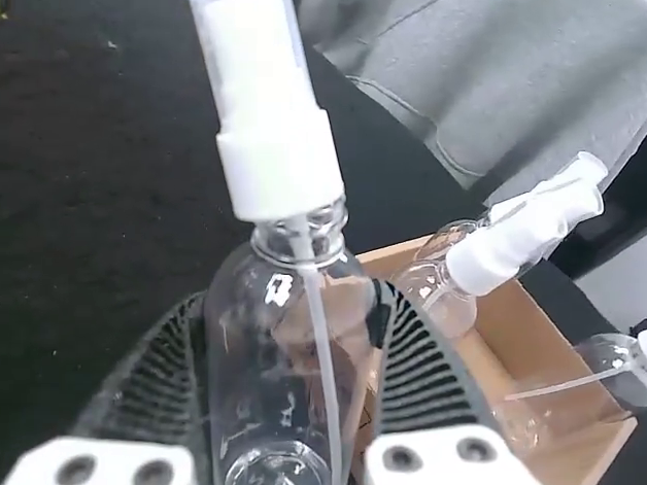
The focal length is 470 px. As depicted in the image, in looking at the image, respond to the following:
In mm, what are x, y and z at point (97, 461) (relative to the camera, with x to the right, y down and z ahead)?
(-35, 34, 73)

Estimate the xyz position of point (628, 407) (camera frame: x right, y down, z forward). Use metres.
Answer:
(0.160, 0.086, 0.249)

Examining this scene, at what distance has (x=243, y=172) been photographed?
0.087m

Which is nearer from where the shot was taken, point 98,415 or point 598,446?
point 98,415

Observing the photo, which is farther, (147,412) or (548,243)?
(548,243)

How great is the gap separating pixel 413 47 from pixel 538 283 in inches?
14.47

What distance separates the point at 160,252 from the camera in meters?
0.266

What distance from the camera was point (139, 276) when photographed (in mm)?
251

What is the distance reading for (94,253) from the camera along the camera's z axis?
24.8cm

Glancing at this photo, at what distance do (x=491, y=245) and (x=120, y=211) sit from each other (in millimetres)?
206

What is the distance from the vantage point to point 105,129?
1.011 ft

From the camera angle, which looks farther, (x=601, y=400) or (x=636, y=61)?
(x=636, y=61)

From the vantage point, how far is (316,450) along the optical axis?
0.124 m

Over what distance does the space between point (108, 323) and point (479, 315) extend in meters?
0.237

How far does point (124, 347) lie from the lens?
0.733 feet

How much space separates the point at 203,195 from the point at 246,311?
8.57 inches

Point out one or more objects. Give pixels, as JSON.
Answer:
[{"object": "clear bottle", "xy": [282, 371]}]

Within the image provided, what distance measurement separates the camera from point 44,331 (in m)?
0.213
